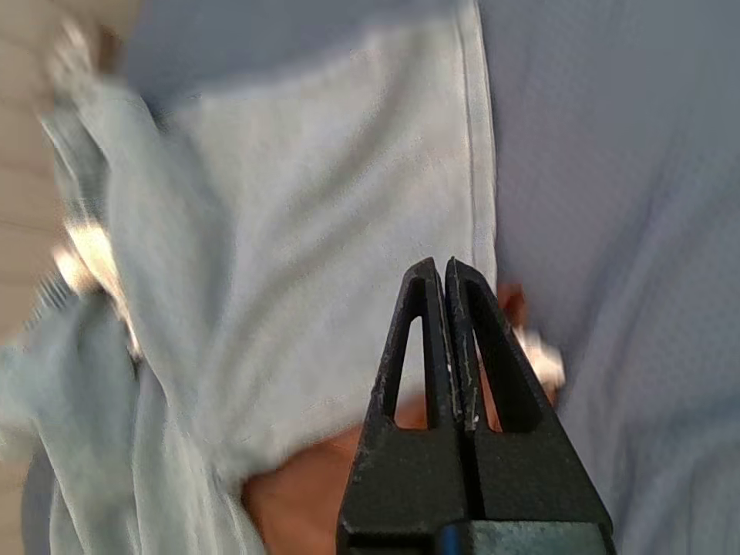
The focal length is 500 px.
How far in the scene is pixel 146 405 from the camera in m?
0.39

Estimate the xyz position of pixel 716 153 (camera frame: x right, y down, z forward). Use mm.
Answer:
(178, -64, 241)

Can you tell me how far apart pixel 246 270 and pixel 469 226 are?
166mm

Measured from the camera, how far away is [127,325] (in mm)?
414

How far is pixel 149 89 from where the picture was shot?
49.0 centimetres

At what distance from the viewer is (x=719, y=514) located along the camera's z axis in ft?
0.72

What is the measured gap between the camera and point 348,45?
14.35 inches

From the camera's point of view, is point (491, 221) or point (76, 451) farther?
point (76, 451)

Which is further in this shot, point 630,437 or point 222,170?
point 222,170

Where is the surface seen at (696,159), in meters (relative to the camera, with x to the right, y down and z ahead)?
(0.169, -0.061, 0.245)

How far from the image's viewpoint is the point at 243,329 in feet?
1.16

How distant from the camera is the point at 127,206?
37.4 cm

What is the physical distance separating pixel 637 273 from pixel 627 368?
0.165ft

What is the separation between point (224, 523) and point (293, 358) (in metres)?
0.12

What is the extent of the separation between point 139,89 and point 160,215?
0.20 meters

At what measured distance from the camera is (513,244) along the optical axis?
0.28m

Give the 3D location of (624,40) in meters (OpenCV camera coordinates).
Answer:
(0.144, -0.134, 0.270)

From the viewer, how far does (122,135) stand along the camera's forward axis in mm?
384

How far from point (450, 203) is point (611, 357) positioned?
12.5cm

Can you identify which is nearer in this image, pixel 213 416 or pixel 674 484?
pixel 674 484

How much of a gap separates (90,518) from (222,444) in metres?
0.12
